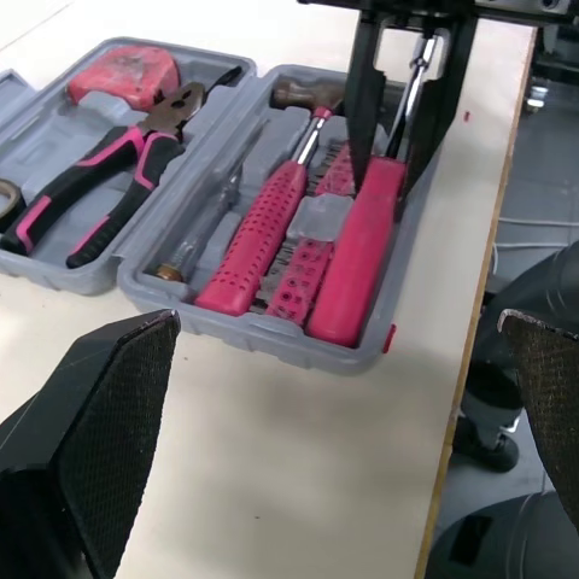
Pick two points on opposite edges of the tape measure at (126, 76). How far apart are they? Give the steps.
True span ≈ 6.4 cm
Edges: (80, 72), (180, 82)
Apparent span = √((180 - 80)² + (82 - 72)²) = 100 px
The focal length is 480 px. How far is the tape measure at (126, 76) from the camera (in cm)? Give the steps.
Depth = focal length · true span / apparent span = 480 · 6.4 / 100 = 30.7 cm
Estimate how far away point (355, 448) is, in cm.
18.3
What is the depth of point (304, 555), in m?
0.16
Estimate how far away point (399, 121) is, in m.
0.23
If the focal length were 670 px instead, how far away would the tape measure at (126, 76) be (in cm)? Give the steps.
Depth = focal length · true span / apparent span = 670 · 6.4 / 100 = 42.9 cm
